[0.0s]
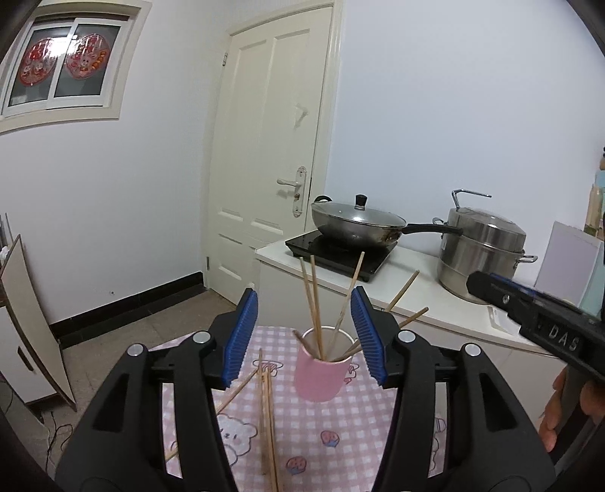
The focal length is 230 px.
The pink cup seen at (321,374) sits 28.1 centimetres from the camera.
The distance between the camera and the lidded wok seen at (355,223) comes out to 62.4 centimetres.
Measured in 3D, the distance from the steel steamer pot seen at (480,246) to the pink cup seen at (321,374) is 50.8 centimetres.
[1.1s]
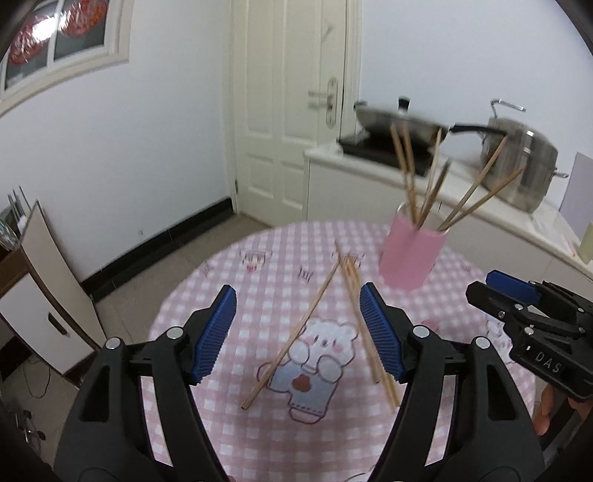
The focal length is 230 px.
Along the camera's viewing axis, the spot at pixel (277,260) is 36.3 centimetres out.
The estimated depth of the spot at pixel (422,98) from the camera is 73.2 centimetres.
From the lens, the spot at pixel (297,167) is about 130.9 centimetres away.
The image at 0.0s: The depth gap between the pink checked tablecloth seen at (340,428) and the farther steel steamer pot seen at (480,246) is 22.8 centimetres.
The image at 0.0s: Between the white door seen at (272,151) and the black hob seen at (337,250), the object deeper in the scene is the white door.
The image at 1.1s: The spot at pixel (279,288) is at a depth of 31.5 centimetres.
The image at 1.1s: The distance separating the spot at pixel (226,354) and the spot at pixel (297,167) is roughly 119.8 centimetres.
